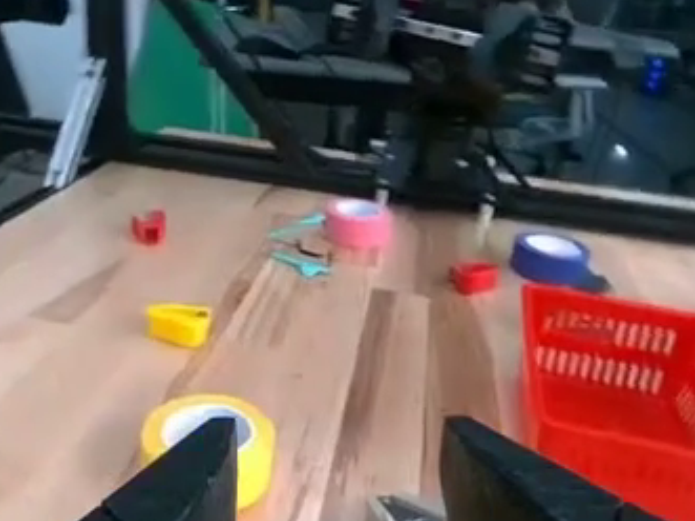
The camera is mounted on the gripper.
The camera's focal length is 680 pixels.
Question: Is the red basket seen at 656,417 on the gripper's right or left side?
Options: left | right
Answer: right

Question: How far ahead of the fingertips, in the direction they point, is the red basket seen at 656,417?
Options: 0.12 m | 0.26 m | 0.54 m
Answer: 0.26 m

